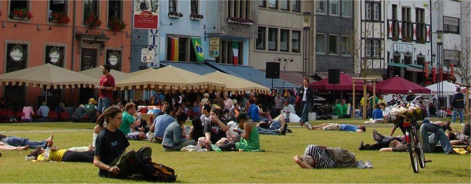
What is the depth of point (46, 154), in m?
13.641
